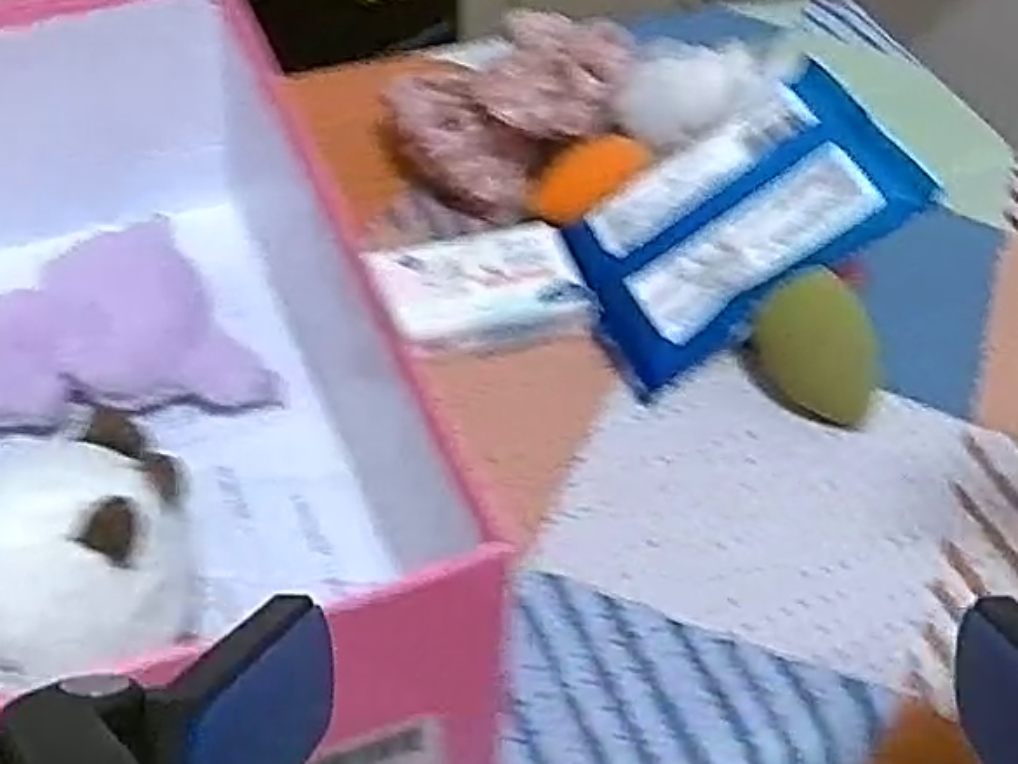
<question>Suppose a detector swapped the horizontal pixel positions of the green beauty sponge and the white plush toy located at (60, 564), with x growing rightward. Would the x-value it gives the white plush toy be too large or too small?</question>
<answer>Too large</answer>
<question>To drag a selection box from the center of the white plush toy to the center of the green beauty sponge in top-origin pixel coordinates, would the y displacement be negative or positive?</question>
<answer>Negative</answer>
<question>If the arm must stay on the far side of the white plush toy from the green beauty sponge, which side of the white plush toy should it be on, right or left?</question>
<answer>Left</answer>
